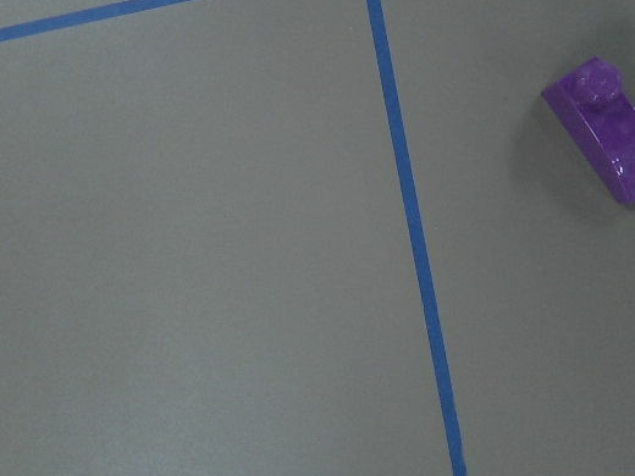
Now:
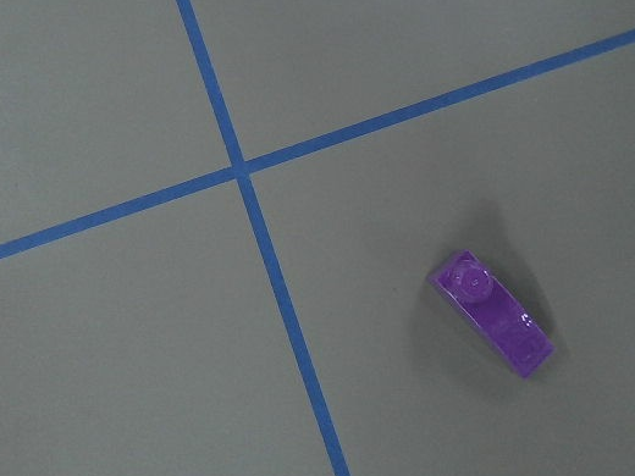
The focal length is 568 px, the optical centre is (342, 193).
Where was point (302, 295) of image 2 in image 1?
[409, 92]
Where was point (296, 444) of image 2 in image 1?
[382, 234]
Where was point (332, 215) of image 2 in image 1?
[453, 14]
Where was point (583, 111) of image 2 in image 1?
out of view
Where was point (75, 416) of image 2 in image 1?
[176, 174]
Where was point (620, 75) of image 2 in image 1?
out of view
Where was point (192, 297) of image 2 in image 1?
[300, 77]
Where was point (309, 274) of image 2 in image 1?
[420, 71]
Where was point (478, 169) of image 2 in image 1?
out of view
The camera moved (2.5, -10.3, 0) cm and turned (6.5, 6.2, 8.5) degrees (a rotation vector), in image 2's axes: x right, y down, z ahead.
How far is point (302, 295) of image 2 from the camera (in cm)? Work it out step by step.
Same point in image 1: (409, 92)
Lens distortion: small
With the camera's turn undone = (409, 92) rotated by (-6.5, -6.2, -8.5) degrees = (336, 154)
Shift in y = 154 - 295 = -141 px
Pixels from centre = 154 - 193 = -39 px
Depth = (focal length * move down - pixels from centre * move ahead) / shift = (568 * (-10.3) - (-39) * 0) / (-141) = (-5850.4 - 0) / (-141) = -5850.4 / (-141) = 41.5 cm
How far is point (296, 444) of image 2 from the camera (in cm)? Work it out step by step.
Same point in image 1: (382, 234)
Lens distortion: small
With the camera's turn undone = (382, 234) rotated by (-6.5, -6.2, -8.5) degrees = (331, 297)
Shift in y = 297 - 444 = -147 px
Pixels from centre = 297 - 193 = 104 px
Depth = (focal length * move down - pixels from centre * move ahead) / shift = (568 * (-10.3) - 104 * 0) / (-147) = (-5850.4 - 0) / (-147) = -5850.4 / (-147) = 39.8 cm
